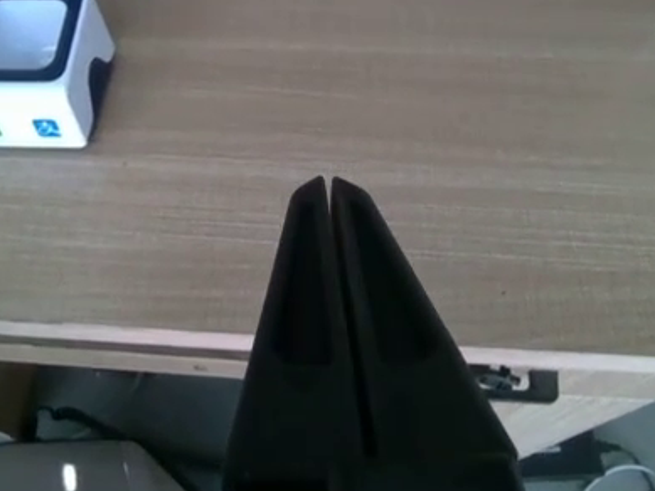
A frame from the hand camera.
Find the distance between the point at [26, 409] and the scanner at pixel [24, 66]. Give it in centimetres. Answer in JSON.
=> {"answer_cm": 85.3}
Tell me how far into the scene the scanner at pixel [24, 66] sits, measured from the camera. Give it in centimetres. Answer in JSON.
=> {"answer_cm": 36.9}
Compare the depth of the point at [26, 409] and the point at [12, 9]. Which is farther? Answer in JSON.
=> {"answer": "point at [26, 409]"}
How distant is the point at [86, 74] from the point at [44, 116], in centimetres? Answer in JSON.
=> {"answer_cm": 4.8}
depth from camera for the point at [487, 337]
Give it in centimetres. Answer in JSON.
=> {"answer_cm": 36.2}
Along the viewing direction, how far away is the point at [563, 266], in centimetres? Answer in JSON.
=> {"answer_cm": 39.1}
what's the real distance the point at [549, 140] to the point at [12, 9]
Give it in centimetres. Answer in JSON.
=> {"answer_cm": 42.8}
The point at [487, 337] to the point at [563, 266], how far, in centimetres? Answer in JSON.
=> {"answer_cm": 7.9}
